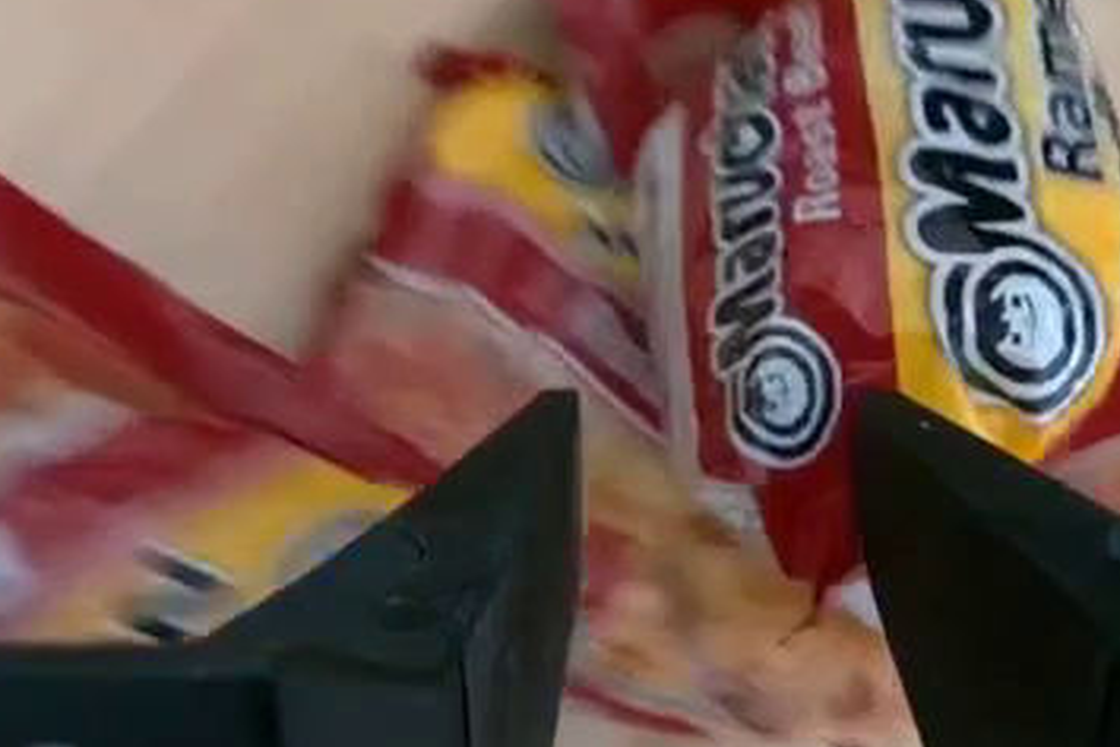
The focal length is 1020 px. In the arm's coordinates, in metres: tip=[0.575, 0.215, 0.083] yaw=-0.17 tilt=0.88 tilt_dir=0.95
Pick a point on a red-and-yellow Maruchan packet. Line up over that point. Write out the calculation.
Red-and-yellow Maruchan packet: pixel (45, 466)
Spot straight below the gripper: (454, 530)
Gap right in the picture ~ -0.064 m
Gap up in the picture ~ -0.004 m
Picture right, in the arm's axes = (cos(yaw), sin(yaw)) = (cos(-0.17), sin(-0.17)) = (0.986, -0.169)
Picture up, in the arm's axes = (-sin(yaw), cos(yaw)) = (0.169, 0.986)
Move = gap right * picture right + gap up * picture up = -0.064 * (0.986, -0.169) + (-0.004) * (0.169, 0.986) = (-0.064, 0.007) m
Goal = tip + move = (0.575, 0.215) + (-0.064, 0.007) = (0.511, 0.222) m
Distance to move = sqrt((-0.064)**2 + 0.007**2) = 0.064 m
Lined up already (within 0.02 m)? 0.064 >= 0.02, so no
